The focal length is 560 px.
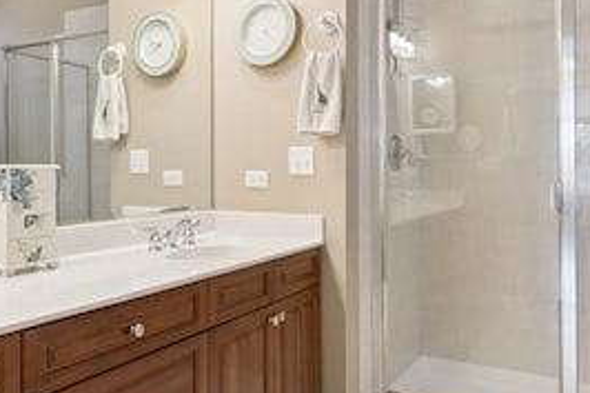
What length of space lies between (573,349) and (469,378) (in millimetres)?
590

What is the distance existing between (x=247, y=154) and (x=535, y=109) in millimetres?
1304

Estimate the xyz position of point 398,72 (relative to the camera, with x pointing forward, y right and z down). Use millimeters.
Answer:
(2647, 482, -591)

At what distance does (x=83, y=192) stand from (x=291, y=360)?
100 cm

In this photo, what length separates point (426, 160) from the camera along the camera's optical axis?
2802mm

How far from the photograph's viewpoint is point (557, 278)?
2.54 metres

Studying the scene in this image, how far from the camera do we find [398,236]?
2.72 m

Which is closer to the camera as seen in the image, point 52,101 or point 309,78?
point 52,101

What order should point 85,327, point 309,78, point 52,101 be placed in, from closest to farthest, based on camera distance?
point 85,327
point 52,101
point 309,78

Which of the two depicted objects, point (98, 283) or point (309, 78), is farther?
point (309, 78)

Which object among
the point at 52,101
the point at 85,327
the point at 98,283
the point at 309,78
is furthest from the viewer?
the point at 309,78

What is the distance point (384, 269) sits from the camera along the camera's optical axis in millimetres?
2597

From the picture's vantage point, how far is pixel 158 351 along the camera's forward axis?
149 cm

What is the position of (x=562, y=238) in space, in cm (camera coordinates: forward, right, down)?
(233, 108, 17)

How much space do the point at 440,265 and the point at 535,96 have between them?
3.17 feet

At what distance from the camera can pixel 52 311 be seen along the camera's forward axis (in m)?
1.18

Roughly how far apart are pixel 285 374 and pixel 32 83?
1359 millimetres

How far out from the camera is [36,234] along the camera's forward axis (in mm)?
1639

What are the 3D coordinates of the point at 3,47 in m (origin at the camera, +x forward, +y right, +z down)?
(1.69, -0.91, -0.47)

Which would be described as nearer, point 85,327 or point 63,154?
point 85,327

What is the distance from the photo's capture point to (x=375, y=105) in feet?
8.23

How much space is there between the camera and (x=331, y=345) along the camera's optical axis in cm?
234

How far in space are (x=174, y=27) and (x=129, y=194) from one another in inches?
30.4
